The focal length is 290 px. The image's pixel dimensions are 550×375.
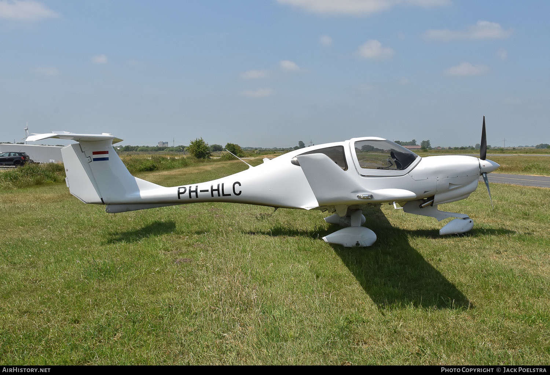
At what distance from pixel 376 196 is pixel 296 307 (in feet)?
7.69

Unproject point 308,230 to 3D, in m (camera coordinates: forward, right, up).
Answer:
(7.56, 0.86, -1.11)

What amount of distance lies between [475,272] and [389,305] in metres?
1.87

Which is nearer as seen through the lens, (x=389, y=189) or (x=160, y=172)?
(x=389, y=189)

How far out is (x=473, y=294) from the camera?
4062 millimetres

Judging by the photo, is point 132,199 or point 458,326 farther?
point 132,199

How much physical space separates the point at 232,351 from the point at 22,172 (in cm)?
2250

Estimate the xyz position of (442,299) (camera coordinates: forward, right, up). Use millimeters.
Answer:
(3982, 2289, -1529)

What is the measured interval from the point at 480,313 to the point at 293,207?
3.94 meters

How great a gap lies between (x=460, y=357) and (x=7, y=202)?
1580 centimetres

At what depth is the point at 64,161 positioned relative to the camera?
6629 millimetres

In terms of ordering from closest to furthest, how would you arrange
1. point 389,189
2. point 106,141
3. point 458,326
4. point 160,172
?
1. point 458,326
2. point 389,189
3. point 106,141
4. point 160,172

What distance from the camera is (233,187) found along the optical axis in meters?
6.86

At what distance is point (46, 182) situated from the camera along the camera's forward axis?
19.4 m

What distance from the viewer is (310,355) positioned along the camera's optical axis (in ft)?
9.58

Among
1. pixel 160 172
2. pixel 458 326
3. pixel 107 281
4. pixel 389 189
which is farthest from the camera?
pixel 160 172

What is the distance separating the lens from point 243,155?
63938mm

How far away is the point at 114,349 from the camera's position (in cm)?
311

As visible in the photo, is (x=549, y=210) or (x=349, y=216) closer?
(x=349, y=216)

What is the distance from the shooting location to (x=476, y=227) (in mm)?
7371

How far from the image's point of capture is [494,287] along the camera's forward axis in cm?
419

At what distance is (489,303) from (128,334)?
4.52 metres

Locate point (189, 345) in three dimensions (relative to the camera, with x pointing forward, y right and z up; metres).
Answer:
(3.13, -0.92, -1.70)
